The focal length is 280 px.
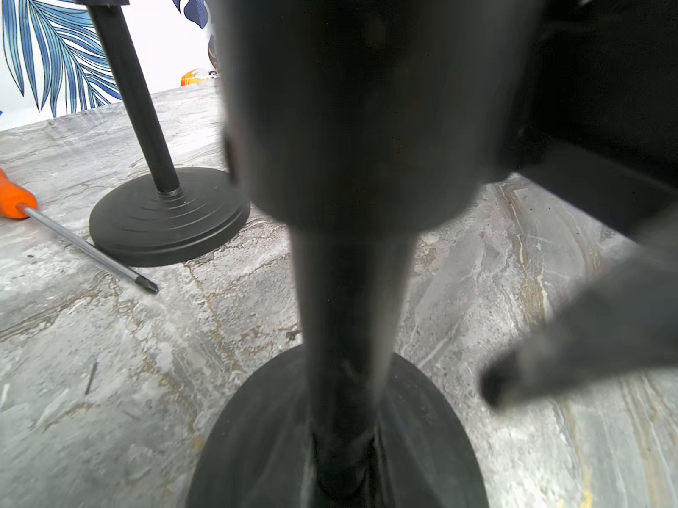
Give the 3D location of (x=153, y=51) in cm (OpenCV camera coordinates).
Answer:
(-33.3, -34.2, 50.3)

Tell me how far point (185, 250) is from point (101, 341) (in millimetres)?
65

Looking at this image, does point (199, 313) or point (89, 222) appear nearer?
point (199, 313)

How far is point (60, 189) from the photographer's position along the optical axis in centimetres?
26.0

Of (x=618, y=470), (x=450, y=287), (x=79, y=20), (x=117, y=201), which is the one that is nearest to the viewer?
(x=618, y=470)

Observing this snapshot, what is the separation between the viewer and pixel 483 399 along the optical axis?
0.141 meters

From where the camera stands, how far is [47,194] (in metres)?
0.252

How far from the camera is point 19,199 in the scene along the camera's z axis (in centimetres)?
22.2

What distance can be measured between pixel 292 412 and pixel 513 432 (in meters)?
0.109

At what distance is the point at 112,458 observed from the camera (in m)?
0.121

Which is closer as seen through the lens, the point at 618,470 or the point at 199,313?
the point at 618,470

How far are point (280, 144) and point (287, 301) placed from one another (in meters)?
0.154

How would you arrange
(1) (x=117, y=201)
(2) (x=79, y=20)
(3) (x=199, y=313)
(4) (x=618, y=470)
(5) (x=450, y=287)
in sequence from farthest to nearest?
1. (2) (x=79, y=20)
2. (1) (x=117, y=201)
3. (5) (x=450, y=287)
4. (3) (x=199, y=313)
5. (4) (x=618, y=470)

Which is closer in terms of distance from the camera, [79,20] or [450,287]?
[450,287]

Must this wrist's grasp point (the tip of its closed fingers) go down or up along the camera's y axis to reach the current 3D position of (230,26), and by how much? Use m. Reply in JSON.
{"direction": "up", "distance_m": 0.069}

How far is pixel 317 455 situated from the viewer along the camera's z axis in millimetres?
70

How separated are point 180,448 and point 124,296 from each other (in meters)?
0.098

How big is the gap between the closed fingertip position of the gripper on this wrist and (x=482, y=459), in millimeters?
74

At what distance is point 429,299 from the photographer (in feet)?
0.606

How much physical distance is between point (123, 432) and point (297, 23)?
16.2cm

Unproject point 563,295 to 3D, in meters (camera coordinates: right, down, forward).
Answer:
(0.154, 0.026, 0.192)

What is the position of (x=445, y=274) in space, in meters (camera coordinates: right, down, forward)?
(0.076, 0.013, 0.202)

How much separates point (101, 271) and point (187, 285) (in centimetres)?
6.0

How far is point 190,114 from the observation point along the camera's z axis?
16.41 inches

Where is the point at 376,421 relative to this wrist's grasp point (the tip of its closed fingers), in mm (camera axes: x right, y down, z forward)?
(7, -7, -25)

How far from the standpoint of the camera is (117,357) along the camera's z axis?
0.150 meters

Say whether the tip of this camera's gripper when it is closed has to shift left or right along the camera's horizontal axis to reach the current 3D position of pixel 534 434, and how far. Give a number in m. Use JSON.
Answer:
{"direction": "right", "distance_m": 0.087}
